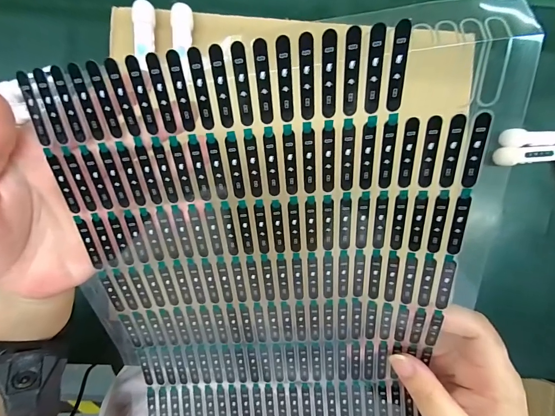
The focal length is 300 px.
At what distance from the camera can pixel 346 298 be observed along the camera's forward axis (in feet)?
0.616

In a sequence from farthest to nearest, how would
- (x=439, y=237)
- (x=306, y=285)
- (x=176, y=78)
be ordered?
(x=306, y=285)
(x=439, y=237)
(x=176, y=78)

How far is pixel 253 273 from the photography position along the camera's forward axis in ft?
0.591

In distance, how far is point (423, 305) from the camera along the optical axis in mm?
175

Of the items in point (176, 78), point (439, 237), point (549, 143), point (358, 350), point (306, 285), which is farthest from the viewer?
point (549, 143)

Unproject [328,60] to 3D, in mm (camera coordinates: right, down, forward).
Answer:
(20, -59, 124)

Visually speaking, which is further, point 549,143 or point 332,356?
point 549,143

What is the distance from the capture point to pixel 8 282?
15.6cm

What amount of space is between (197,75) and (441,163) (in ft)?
0.379

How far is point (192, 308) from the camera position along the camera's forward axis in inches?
7.57

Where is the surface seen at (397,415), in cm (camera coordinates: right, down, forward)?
(8.6, 14.8, 21.2)

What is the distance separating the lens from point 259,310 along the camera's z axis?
0.193 meters

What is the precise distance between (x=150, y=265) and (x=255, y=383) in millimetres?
120

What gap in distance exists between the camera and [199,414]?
217mm

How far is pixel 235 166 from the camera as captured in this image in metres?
0.148

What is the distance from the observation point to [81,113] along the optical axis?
0.443 feet

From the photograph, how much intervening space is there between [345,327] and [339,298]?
0.025 metres

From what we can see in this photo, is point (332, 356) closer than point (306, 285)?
No

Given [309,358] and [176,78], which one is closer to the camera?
[176,78]

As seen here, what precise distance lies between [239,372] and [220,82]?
194 mm

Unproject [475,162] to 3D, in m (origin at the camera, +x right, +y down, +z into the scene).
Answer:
(0.088, -0.020, 0.139)

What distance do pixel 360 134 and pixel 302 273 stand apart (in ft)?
0.281
